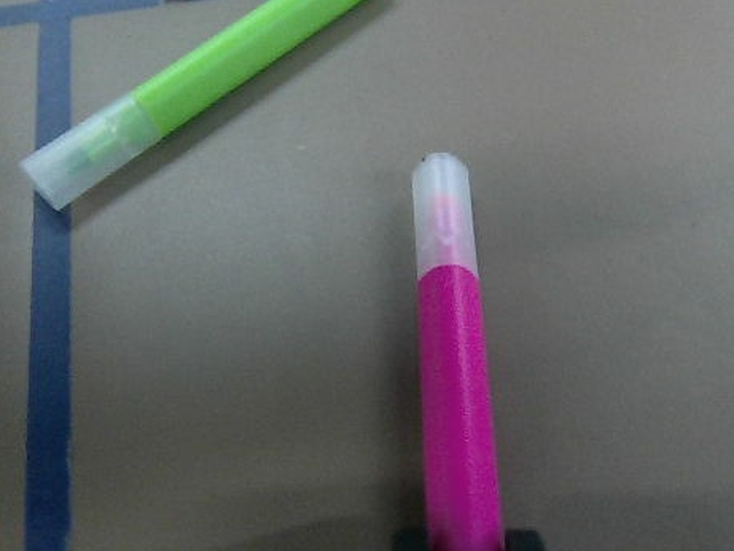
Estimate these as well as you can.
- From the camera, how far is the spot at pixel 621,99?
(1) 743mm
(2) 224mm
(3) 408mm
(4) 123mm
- (2)
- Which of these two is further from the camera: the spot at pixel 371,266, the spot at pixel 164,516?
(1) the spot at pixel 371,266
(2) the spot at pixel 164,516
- (1)
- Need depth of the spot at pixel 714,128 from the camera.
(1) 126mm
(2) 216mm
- (2)
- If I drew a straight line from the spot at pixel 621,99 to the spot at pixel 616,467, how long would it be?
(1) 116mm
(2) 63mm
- (1)
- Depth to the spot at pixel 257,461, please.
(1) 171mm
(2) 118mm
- (1)
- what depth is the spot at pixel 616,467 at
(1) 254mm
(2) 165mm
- (2)
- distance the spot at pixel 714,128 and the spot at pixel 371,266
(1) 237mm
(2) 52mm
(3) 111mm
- (3)
